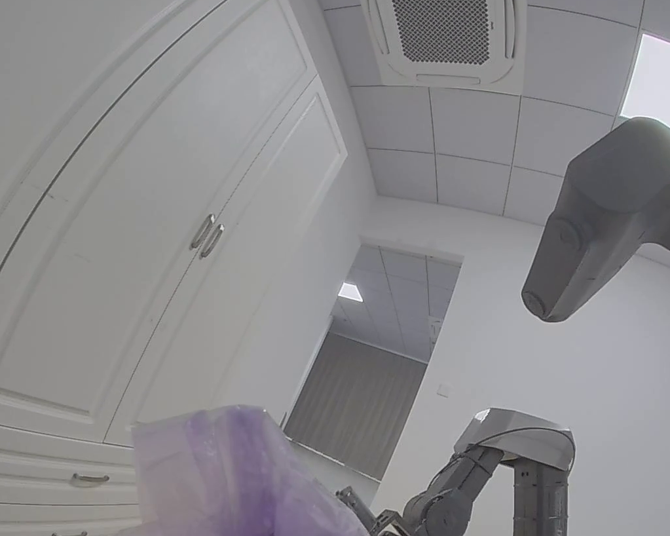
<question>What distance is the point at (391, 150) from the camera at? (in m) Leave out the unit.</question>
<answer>2.94</answer>
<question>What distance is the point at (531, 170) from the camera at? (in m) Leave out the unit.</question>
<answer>2.42</answer>
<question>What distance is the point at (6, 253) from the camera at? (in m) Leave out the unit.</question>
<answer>0.44</answer>
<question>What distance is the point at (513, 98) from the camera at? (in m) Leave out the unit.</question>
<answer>2.03</answer>
